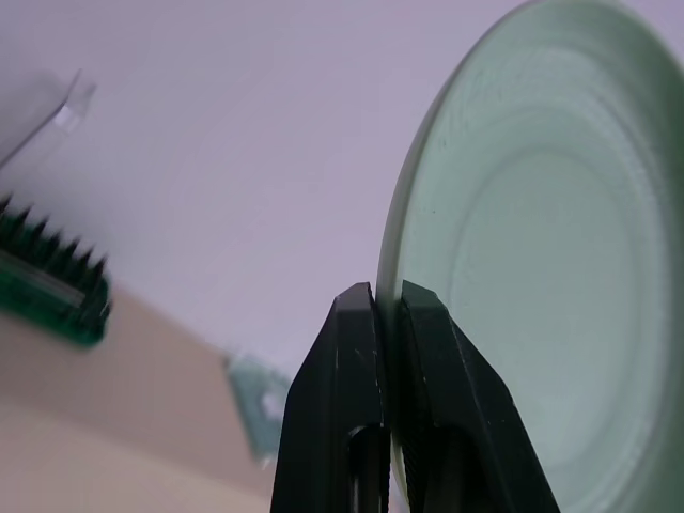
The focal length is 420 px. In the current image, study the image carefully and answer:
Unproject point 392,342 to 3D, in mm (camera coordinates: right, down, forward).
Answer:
(9, 15, 78)

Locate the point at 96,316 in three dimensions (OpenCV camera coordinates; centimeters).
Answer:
(-22.2, 5.1, 37.8)

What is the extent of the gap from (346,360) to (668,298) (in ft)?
0.589

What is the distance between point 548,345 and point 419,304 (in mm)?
88

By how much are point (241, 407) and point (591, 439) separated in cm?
44.9

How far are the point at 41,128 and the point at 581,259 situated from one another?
430 millimetres

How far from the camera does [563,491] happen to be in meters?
0.138

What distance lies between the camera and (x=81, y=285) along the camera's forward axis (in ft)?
1.234

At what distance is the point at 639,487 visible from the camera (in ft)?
0.504

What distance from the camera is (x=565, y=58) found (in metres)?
0.134

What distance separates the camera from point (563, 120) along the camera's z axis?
0.145 m

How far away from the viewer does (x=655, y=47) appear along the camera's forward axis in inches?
5.81

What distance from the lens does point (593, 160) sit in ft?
0.514

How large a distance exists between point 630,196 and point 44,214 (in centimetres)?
47.6

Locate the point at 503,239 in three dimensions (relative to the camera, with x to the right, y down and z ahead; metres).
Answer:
(0.051, -0.006, 0.132)

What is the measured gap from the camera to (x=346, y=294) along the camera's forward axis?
8.6 centimetres

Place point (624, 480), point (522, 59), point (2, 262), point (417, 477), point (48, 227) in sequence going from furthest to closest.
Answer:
point (48, 227) → point (2, 262) → point (624, 480) → point (522, 59) → point (417, 477)

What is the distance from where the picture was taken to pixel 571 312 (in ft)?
0.491

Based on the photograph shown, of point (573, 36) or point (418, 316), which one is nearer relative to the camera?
point (418, 316)

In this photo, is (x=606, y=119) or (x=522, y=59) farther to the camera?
(x=606, y=119)

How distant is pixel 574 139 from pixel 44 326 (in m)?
0.385

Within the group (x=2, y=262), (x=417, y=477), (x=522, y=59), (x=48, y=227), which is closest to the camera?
(x=417, y=477)

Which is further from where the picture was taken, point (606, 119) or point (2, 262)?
point (2, 262)
